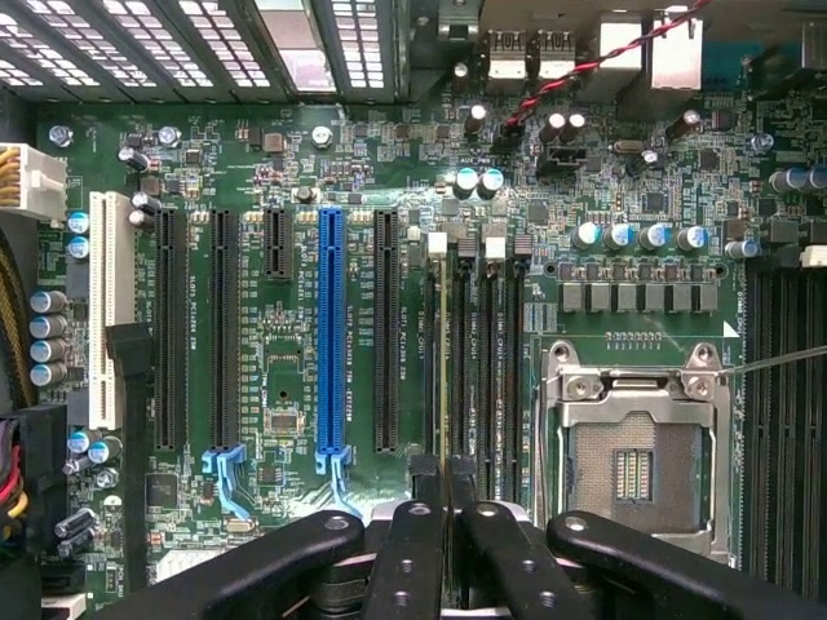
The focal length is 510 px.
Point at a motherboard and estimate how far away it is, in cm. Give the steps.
Pixel: (368, 289)
Edges: (62, 357), (744, 339)
Size in pixels = √((744 - 62)² + (357 - 339)²) = 682 px
True size ≈ 26.5 cm
Depth = focal length · true size / size in pixels = 510 · 26.5 / 682 = 19.8 cm
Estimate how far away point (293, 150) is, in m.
0.195
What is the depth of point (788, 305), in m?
0.192
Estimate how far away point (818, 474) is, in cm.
19.5
